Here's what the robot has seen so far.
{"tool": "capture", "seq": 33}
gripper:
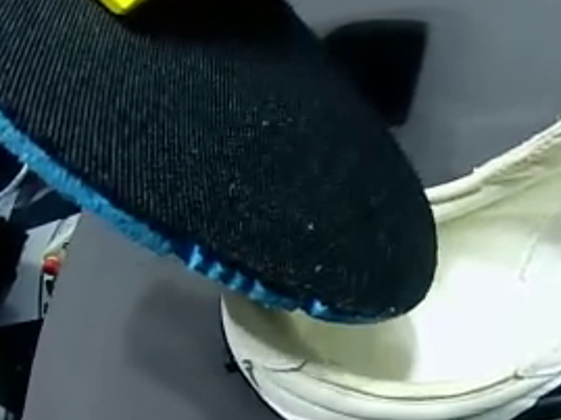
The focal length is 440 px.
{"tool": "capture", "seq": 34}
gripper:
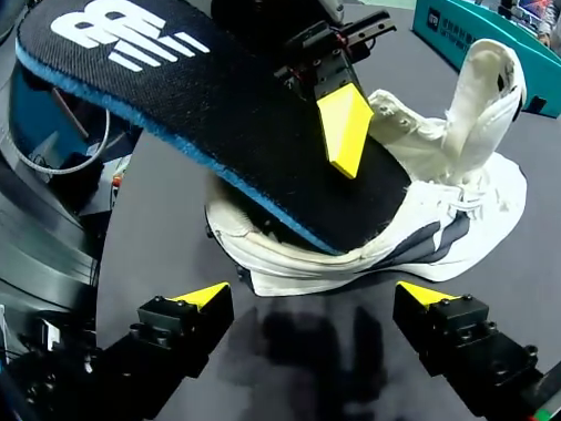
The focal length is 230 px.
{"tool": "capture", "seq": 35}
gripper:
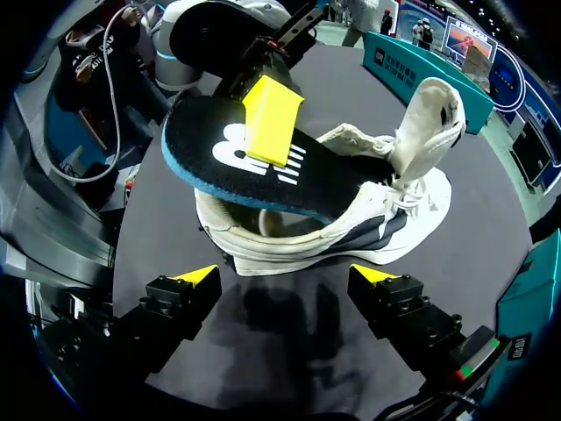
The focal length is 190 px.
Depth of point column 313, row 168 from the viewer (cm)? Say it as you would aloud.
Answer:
nine centimetres
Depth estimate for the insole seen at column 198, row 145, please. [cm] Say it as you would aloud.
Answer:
six centimetres
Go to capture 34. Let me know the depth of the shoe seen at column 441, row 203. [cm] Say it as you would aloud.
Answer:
ten centimetres
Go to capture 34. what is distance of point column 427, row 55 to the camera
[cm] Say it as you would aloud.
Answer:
thirty-five centimetres
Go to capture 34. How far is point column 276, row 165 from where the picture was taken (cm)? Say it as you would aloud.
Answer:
nine centimetres
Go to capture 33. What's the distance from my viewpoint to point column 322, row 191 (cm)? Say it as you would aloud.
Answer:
nine centimetres
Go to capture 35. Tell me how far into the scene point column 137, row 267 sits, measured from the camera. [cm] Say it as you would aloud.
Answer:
nineteen centimetres
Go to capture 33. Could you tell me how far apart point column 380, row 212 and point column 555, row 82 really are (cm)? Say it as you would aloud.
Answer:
thirty-one centimetres
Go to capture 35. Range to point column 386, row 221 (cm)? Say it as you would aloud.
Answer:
thirteen centimetres
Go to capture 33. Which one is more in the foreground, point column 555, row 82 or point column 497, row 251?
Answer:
point column 497, row 251
